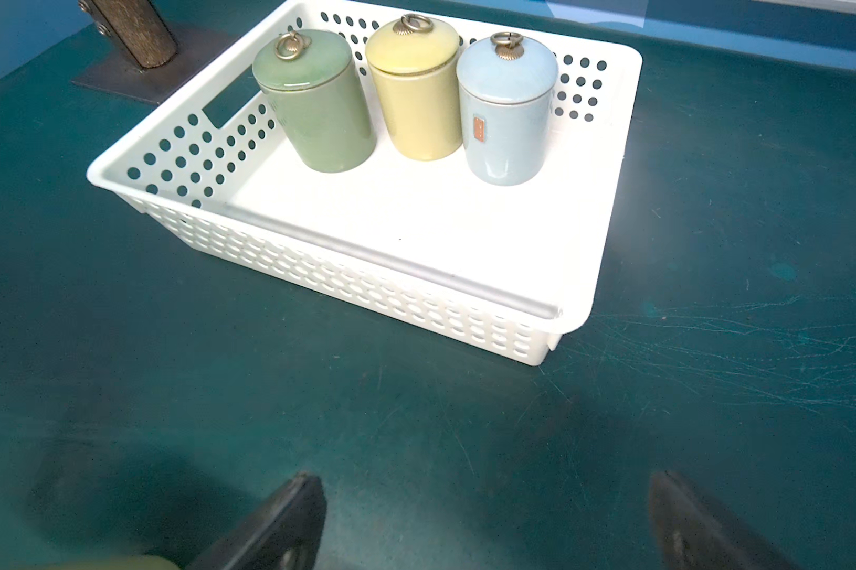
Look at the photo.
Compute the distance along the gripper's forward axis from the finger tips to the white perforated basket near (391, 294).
about 15.1 cm
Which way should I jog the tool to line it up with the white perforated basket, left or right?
left
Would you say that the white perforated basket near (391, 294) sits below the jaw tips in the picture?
no
